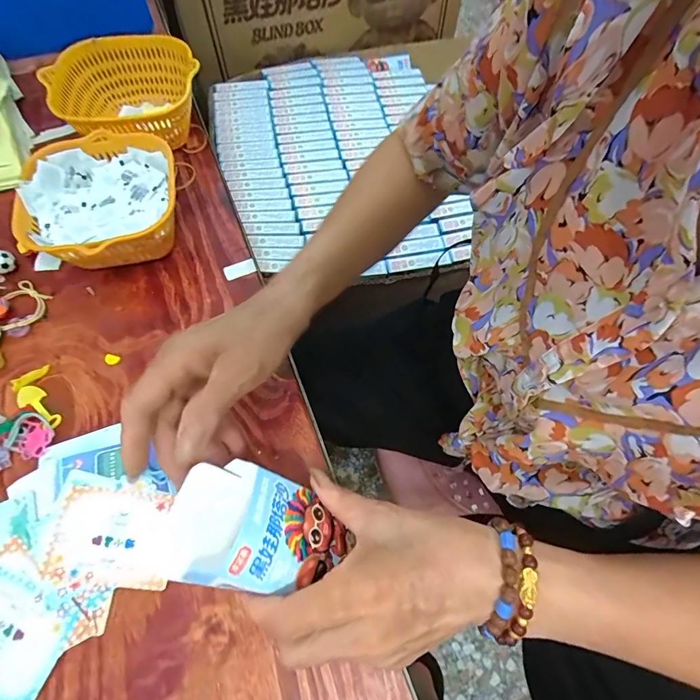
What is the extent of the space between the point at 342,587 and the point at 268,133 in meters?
0.66

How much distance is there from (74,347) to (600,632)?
0.44 meters

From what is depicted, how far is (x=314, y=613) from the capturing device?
7.65 inches

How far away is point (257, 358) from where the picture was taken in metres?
0.24

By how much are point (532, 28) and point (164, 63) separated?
0.45 metres

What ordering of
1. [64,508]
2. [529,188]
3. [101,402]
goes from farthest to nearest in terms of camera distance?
1. [101,402]
2. [64,508]
3. [529,188]

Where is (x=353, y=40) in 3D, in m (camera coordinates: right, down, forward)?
(0.007, -0.586, 0.732)

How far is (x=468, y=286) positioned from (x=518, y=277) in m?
0.05

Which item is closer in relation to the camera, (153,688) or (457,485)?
(153,688)

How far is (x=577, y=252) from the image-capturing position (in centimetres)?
21.2

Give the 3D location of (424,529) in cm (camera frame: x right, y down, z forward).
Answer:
(4.2, 10.1, 21.9)

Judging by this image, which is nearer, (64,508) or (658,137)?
(658,137)

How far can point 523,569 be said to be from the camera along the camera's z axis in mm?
205

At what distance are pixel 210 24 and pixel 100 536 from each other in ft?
2.50

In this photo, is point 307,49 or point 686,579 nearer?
point 686,579

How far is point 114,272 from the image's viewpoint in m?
0.39

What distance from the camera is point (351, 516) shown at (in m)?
0.23

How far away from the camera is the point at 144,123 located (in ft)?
1.33

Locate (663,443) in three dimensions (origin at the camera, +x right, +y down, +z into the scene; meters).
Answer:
(0.161, 0.048, 0.198)

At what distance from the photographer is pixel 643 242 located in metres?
0.19

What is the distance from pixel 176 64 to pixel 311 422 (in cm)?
46.4

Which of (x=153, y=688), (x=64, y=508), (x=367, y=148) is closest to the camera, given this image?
(x=153, y=688)

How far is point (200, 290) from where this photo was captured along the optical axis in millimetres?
385
